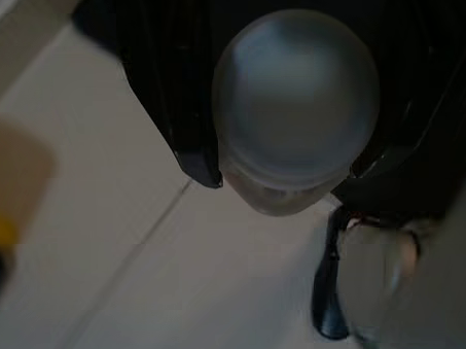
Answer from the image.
### In the real world, how wide is the whitish round-ended bottle? Reply in plain English.
Roughly 34 mm.

### Depth reading at the whitish round-ended bottle? Reply in plain English.
The depth is 80 mm.

